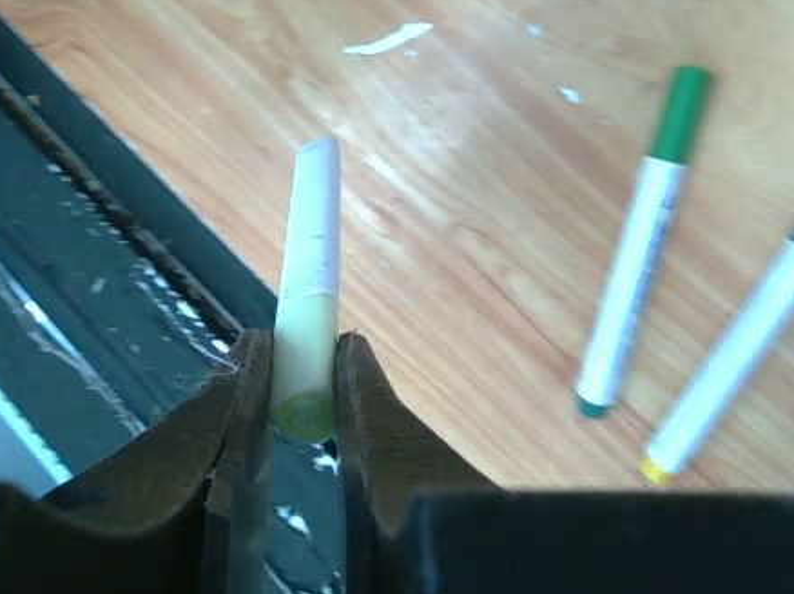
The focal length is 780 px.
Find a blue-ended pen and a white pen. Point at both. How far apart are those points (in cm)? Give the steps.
Blue-ended pen: at (765, 314), depth ≈ 24.5 cm
White pen: at (309, 238), depth ≈ 17.6 cm
Offset across the image ≈ 14.4 cm
Depth offset = 24.5 − 17.6 = 6.9 cm
Distance = √(offset across the image² + depth offset²) = √(14.4² + 6.9²) = 16.0 cm
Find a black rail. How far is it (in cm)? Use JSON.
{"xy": [67, 238], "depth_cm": 37.3}
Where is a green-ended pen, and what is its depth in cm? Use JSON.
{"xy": [644, 239], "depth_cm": 25.8}
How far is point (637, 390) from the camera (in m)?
0.273
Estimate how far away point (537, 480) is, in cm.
29.3
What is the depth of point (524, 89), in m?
0.276
